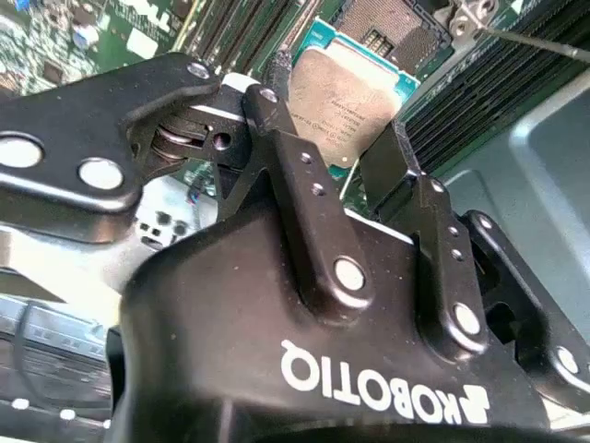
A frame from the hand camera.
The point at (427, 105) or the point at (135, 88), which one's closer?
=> point at (135, 88)
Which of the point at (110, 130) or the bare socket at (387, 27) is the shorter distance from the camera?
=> point at (110, 130)
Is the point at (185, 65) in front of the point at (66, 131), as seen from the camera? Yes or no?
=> no
